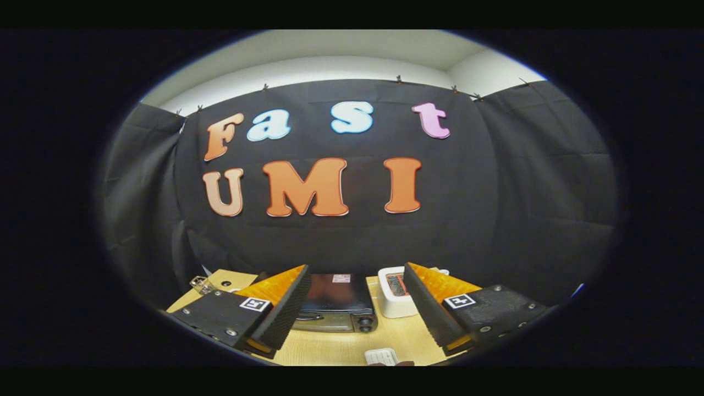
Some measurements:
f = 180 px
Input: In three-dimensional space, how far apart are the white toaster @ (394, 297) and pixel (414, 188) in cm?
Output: 55.2
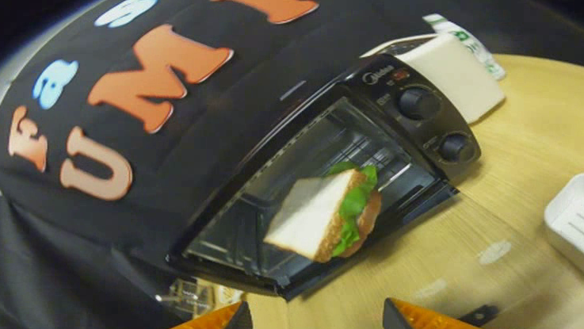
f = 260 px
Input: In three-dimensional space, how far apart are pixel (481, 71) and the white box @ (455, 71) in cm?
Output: 5.2
